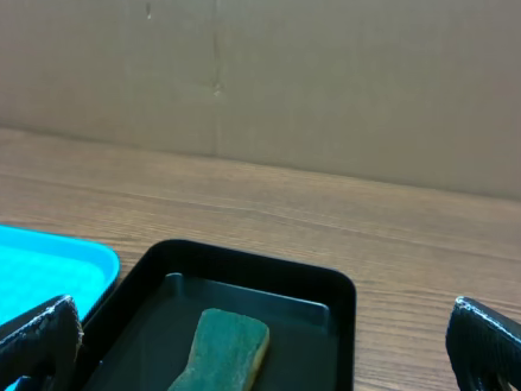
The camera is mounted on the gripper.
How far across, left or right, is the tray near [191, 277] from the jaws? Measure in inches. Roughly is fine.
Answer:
From here, 3 inches left.
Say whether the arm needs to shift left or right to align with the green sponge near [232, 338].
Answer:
For the green sponge near [232, 338], it's left.
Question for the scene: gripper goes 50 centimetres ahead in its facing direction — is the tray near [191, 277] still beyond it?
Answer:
no
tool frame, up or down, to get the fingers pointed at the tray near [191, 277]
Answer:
Go down.
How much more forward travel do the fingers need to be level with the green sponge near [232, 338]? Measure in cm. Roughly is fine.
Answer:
Still 13 centimetres.
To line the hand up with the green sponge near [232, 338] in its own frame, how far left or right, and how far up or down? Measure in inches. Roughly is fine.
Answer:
Move 1 inch left and 6 inches down.
